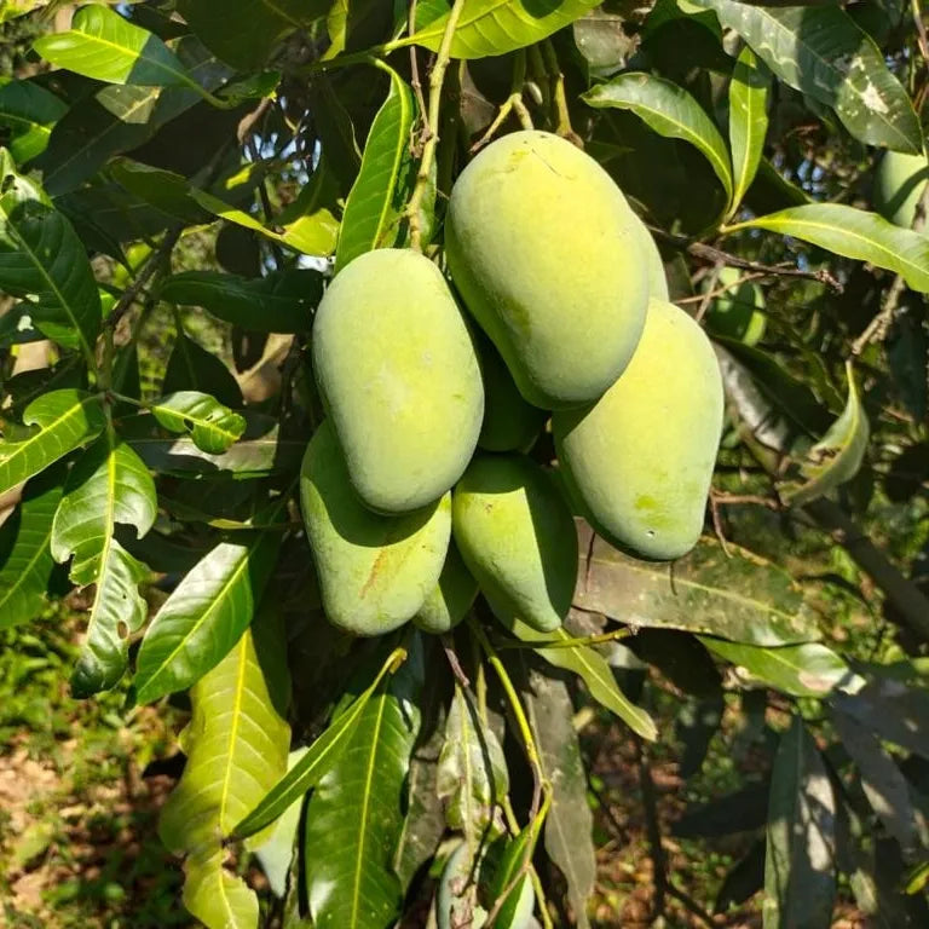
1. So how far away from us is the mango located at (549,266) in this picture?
64.4 centimetres.
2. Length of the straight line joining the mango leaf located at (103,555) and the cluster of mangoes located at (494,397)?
20.0 centimetres.
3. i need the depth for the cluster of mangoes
71.6 centimetres.
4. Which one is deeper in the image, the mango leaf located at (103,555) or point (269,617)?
Point (269,617).
